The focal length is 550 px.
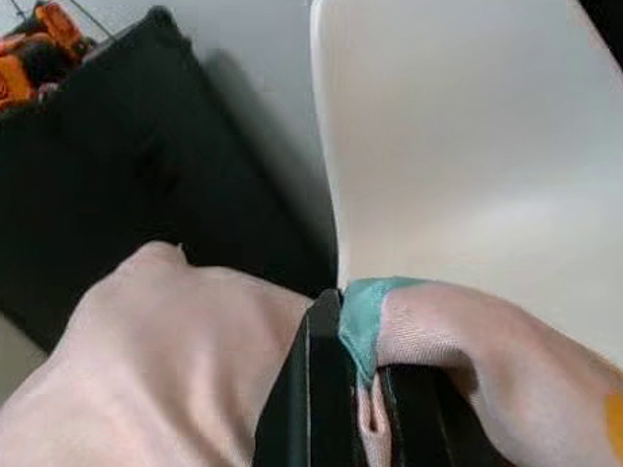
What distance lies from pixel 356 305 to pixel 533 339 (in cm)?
2.5

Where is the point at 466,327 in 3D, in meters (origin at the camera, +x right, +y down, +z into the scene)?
(0.022, 0.013, 0.076)

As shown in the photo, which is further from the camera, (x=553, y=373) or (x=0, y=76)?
(x=0, y=76)

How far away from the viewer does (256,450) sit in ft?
0.245

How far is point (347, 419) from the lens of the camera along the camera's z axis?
7.0cm

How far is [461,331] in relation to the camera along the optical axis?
0.076m

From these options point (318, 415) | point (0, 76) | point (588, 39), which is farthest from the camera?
point (0, 76)

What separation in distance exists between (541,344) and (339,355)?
0.028 m

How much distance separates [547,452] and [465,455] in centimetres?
1.2

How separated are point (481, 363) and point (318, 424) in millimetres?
24

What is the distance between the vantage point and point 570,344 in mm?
79

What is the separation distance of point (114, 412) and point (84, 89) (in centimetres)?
92.5

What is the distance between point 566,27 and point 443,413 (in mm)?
593

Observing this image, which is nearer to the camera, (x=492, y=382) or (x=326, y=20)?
(x=492, y=382)

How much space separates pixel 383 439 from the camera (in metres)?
0.070

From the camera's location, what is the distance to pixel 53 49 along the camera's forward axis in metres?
0.946

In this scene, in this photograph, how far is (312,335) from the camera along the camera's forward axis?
82mm

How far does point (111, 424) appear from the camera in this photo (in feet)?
0.384

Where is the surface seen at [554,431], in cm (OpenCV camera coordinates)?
(3.1, 2.6, 7.0)

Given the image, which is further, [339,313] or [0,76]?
[0,76]

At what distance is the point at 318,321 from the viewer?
85 mm

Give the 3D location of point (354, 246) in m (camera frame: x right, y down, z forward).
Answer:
(0.055, 0.016, 0.696)

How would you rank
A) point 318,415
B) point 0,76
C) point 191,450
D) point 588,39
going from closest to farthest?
point 318,415 → point 191,450 → point 588,39 → point 0,76
